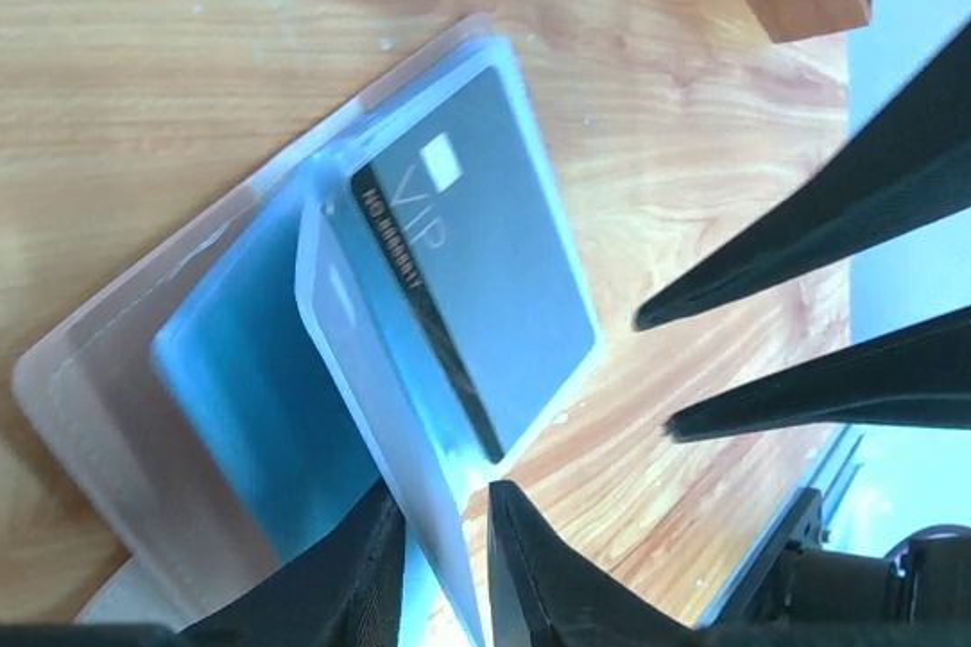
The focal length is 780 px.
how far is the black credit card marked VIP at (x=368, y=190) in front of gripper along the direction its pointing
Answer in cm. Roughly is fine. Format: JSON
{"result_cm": 5}

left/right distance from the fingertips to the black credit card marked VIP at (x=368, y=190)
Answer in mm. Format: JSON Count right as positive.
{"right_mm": -18}

